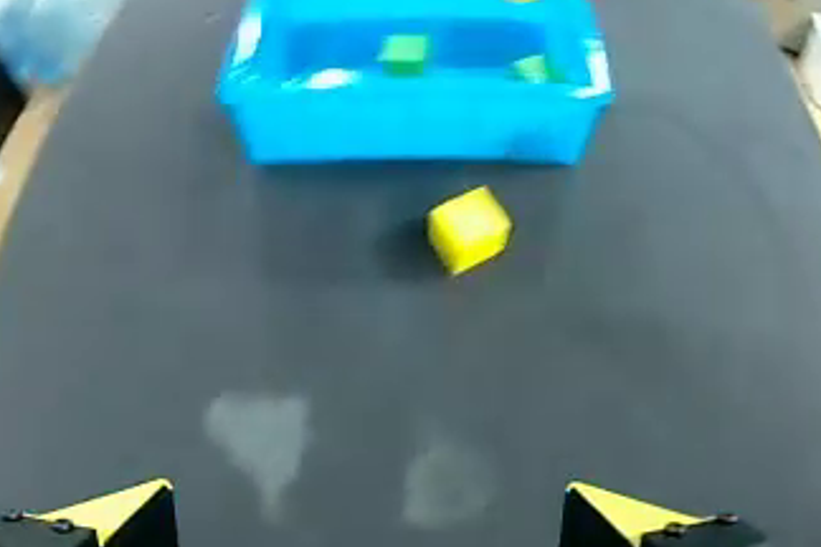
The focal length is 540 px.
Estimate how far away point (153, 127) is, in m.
0.384
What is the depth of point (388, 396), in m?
0.282
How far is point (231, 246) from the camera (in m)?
0.330
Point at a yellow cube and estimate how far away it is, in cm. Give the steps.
Location: (470, 229)
Edge pixels: (453, 198), (484, 259)
Size in pixels = sqrt((484 - 453)^2 + (259 - 198)^2) = 68 px
True size: about 3.8 cm
Distance from the camera = focal length * true size / size in pixels = 540 * 3.8 / 68 = 30.2 cm
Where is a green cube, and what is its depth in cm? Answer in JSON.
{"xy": [406, 51], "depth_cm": 33.7}
